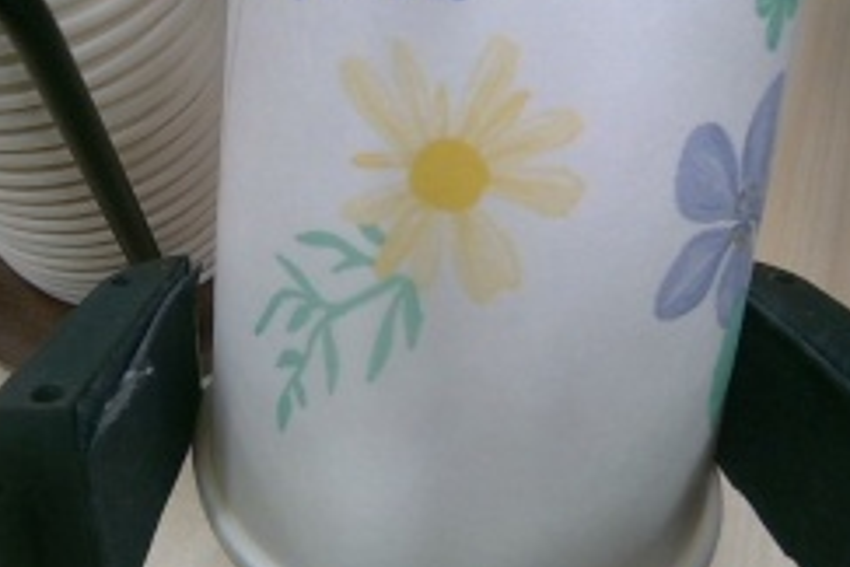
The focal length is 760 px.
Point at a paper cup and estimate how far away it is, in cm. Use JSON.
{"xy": [515, 1], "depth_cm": 5.7}
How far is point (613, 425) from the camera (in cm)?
6.4
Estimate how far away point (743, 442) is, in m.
0.078
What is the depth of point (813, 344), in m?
0.067
